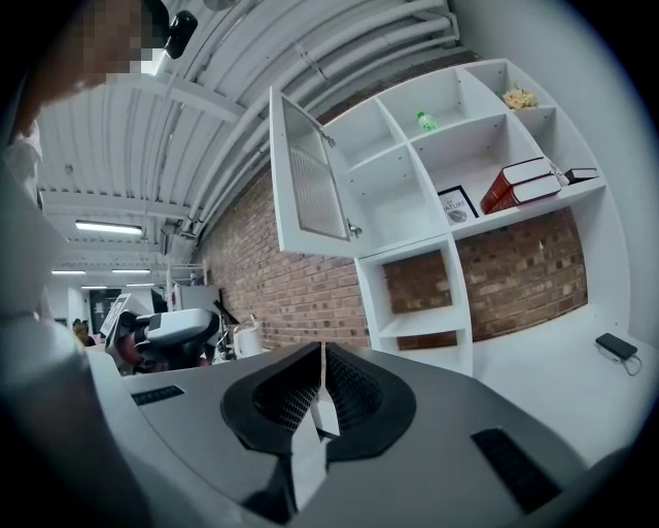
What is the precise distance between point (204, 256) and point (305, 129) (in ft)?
10.166

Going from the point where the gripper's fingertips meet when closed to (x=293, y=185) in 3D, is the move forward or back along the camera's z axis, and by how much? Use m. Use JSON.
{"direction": "forward", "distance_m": 0.216}

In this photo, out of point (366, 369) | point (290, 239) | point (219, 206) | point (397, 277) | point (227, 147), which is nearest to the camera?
point (366, 369)

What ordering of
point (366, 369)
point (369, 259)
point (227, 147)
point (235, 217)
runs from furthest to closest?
1. point (235, 217)
2. point (227, 147)
3. point (369, 259)
4. point (366, 369)

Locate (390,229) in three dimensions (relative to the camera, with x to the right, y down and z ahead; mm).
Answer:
(281, -158, 647)

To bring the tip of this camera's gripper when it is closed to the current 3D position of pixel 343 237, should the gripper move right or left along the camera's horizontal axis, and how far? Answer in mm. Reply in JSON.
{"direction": "right", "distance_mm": 54}

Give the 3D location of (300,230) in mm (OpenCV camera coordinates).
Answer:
(-53, -69, 301)

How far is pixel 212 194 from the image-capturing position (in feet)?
5.063

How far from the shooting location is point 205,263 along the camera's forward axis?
226.4 centimetres

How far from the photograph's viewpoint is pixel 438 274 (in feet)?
1.957

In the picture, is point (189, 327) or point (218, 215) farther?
point (218, 215)

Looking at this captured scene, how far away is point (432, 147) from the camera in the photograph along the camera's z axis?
1.353 feet

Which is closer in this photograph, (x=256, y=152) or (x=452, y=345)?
(x=452, y=345)

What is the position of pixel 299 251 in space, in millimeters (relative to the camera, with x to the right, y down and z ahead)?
(-52, -26, 285)

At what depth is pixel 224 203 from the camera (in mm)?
1893

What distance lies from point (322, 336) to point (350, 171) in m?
0.914

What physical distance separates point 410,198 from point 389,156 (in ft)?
0.733

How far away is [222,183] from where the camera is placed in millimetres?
1428

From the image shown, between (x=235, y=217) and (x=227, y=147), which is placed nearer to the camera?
(x=227, y=147)

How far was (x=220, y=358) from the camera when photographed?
1.039m

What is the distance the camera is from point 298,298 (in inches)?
42.22

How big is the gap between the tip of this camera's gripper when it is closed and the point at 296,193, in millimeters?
306

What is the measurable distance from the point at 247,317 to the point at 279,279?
27.87 inches

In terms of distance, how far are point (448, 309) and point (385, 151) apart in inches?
23.70

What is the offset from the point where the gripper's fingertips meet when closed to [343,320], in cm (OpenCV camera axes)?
(10.2, 26.4, 75.9)

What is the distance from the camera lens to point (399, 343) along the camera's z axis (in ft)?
2.173

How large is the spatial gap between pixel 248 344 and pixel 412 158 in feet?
4.265
